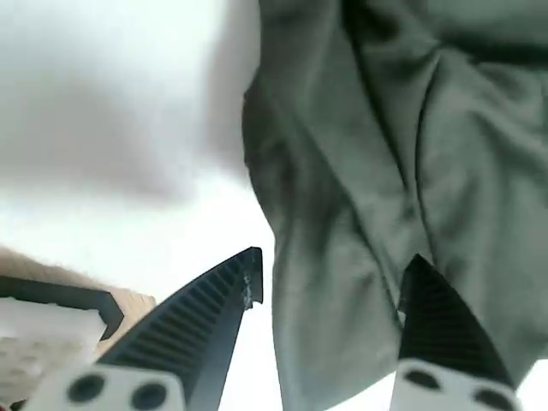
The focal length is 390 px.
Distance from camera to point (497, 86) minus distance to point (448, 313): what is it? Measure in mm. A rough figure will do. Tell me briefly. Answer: 33 mm behind.
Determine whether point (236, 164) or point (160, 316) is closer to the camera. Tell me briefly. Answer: It looks like point (160, 316) is nearer.
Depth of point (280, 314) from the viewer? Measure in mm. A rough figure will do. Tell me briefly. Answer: Point (280, 314) sits about 149 mm away.
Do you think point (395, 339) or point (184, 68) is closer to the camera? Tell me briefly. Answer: Point (184, 68) is closest.
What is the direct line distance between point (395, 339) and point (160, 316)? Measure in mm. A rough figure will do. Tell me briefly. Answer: Estimated: 98 mm.
